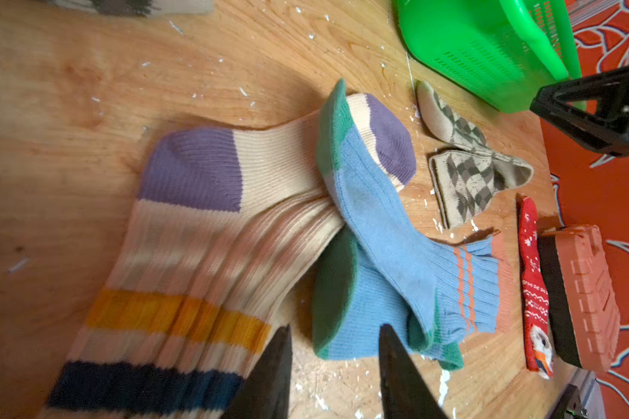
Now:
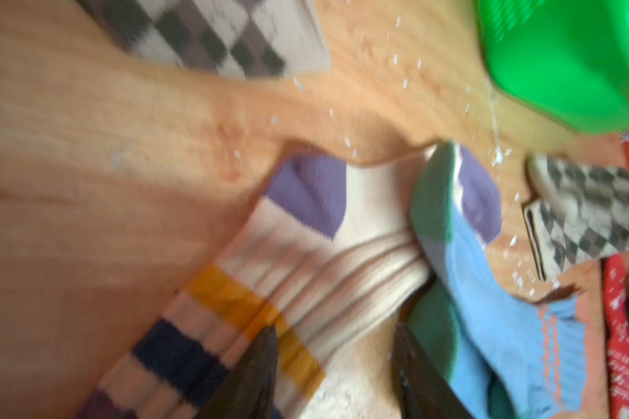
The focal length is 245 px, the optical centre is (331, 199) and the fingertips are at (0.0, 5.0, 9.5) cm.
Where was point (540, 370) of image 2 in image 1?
[454, 298]
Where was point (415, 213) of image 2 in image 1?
[317, 157]
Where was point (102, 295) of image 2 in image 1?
out of view
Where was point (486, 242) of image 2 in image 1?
[402, 185]
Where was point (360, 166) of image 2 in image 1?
[259, 129]
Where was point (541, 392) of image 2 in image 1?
[454, 316]
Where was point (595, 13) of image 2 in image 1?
out of view
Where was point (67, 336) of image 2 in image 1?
out of view
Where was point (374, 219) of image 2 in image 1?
[283, 180]
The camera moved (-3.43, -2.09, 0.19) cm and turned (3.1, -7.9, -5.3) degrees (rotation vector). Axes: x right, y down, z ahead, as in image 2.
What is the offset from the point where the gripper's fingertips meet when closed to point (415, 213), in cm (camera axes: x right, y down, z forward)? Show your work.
Same point in image 1: (317, 157)
Lens distortion: small
Corrected for the turn = (317, 157) rotated by (-3.1, 7.9, 5.3) degrees = (354, 171)
Shift in x = 354 − 415 = -61 px
Pixels from centre = 354 − 331 = 23 px
Depth = (focal length × move right − pixels from centre × move ahead) / shift = (245 × (-3.43) − 23 × 0.19) / (-61) = (-840.35 − 4.37) / (-61) = -844.72 / (-61) = 13.8 cm
Right of the camera = (x − centre x) × depth / focal length = (415 − 331) × 13.8 / 245 = 4.7 cm
Down from the camera = (y − centre y) × depth / focal length = (213 − 199) × 13.8 / 245 = 0.8 cm
Offset = (right, down, depth) − fingertips = (4.7, 0.8, 13.8) − (0.0, 5.0, 9.5) = (4.7, -4.2, 4.3) cm
Would closing now pinch that exact spot? no
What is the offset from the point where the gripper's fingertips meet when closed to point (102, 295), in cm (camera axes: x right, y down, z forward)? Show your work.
Same point in image 1: out of view, so can't triangulate
Depth ≈ 8.1 cm
Right of the camera ≈ -7.6 cm
Down from the camera ≈ 3.0 cm
Offset = (right, down, depth) − fingertips = (-7.6, 3.0, 8.1) − (0.0, 5.0, 9.5) = (-7.6, -2.0, -1.4) cm
Would closing now pinch that exact spot? no
